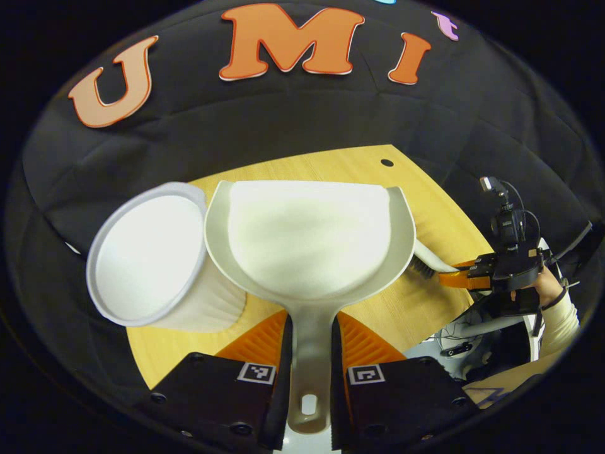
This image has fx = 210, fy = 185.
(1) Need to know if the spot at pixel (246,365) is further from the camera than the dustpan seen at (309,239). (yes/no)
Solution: No.
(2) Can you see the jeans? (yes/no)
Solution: No.
